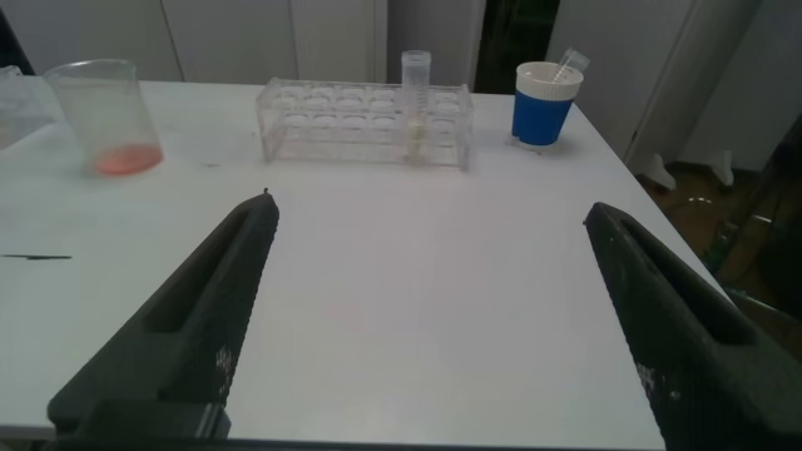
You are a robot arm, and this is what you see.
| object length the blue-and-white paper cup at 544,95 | 102 millimetres |
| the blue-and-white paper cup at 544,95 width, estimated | 63 millimetres |
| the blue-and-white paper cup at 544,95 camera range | 471 millimetres |
